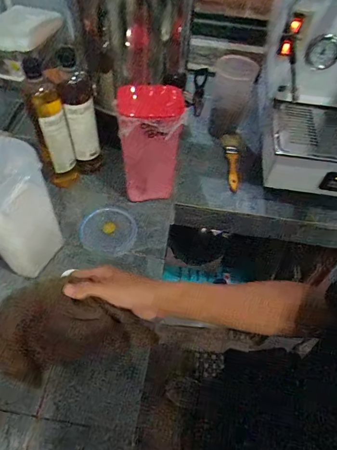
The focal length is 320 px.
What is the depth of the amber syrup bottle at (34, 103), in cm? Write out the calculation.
Opposite edges: (29, 56), (68, 187)
Actual size across the line of sight: about 28.0 cm
Size in pixels = sqrt((68 - 29)^2 + (187 - 56)^2) = 137 px
Distance = focal length * actual size / size in pixels = 320 * 28.0 / 137 = 65.4 cm
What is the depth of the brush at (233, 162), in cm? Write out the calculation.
Opposite edges: (225, 134), (236, 191)
Actual size across the line of sight: about 15.2 cm
Size in pixels = sqrt((236 - 225)^2 + (191 - 134)^2) = 58 px
Distance = focal length * actual size / size in pixels = 320 * 15.2 / 58 = 83.9 cm
